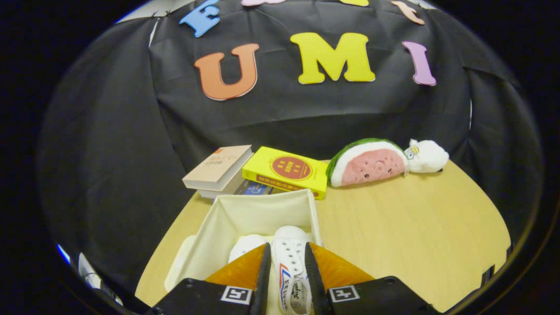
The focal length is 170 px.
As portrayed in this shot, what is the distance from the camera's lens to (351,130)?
751 millimetres

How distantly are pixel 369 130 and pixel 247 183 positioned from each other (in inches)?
24.67

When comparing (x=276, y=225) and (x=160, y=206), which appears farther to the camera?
(x=160, y=206)

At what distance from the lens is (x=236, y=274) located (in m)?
0.080

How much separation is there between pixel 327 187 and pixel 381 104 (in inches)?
21.44

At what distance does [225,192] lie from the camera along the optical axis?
47.7cm

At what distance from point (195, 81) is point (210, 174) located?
0.598 meters

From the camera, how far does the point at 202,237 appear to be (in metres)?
0.235

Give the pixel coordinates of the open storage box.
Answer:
(222,225)

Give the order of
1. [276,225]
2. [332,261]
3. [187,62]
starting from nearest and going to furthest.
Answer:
1. [332,261]
2. [276,225]
3. [187,62]

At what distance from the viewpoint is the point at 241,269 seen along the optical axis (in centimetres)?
8.7

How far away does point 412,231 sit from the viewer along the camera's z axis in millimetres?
275

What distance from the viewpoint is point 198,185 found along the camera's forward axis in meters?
0.493

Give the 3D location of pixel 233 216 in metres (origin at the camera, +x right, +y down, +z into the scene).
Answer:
(-0.101, 0.141, 0.331)

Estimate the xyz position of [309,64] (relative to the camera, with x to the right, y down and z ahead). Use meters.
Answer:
(0.120, -0.485, 0.650)

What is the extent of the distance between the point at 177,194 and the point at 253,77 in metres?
0.812

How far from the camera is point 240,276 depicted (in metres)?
0.078

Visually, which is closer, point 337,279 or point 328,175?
point 337,279

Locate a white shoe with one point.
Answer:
(291, 274)
